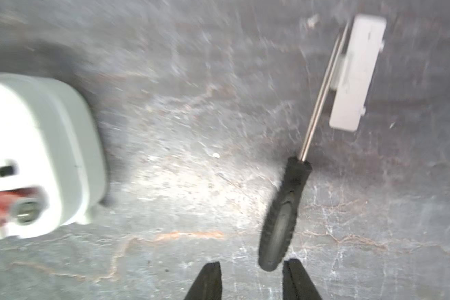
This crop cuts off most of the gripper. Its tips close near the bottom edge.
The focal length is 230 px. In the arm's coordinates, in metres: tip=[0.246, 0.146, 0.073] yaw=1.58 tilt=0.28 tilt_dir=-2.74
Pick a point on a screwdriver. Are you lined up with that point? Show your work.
Screwdriver: pixel (279, 213)
Where the gripper would land: (263, 208)
Gap right in the image ≈ 0.011 m
Gap up in the image ≈ 0.000 m
Image right, in the arm's axes = (cos(yaw), sin(yaw)) = (cos(1.58), sin(1.58)) = (-0.009, 1.000)
Image up, in the arm's axes = (-sin(yaw), cos(yaw)) = (-1.000, -0.009)
Move = gap right * image right + gap up * image up = 0.011 * (-0.009, 1.000) + 0.000 * (-1.000, -0.009) = (0.000, 0.011) m
Target = tip + move = (0.246, 0.146) + (0.000, 0.011) = (0.246, 0.157) m
Length of the move = sqrt(0.000^2 + 0.011^2) = 0.011 m
Lined up (within 0.02 m)? 0.011 < 0.02, so yes
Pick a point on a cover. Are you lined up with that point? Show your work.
Cover: pixel (356, 71)
Where the gripper would land: (263, 208)
Gap right in the image ≈ 0.052 m
Gap up in the image ≈ 0.084 m
Image right, in the arm's axes = (cos(yaw), sin(yaw)) = (cos(1.58), sin(1.58)) = (-0.009, 1.000)
Image up, in the arm's axes = (-sin(yaw), cos(yaw)) = (-1.000, -0.009)
Move = gap right * image right + gap up * image up = 0.052 * (-0.009, 1.000) + 0.084 * (-1.000, -0.009) = (-0.084, 0.051) m
Target = tip + move = (0.246, 0.146) + (-0.084, 0.051) = (0.162, 0.197) m
Length of the move = sqrt((-0.084)^2 + 0.051^2) = 0.098 m
Lined up (within 0.02 m)? 0.098 >= 0.02, so no
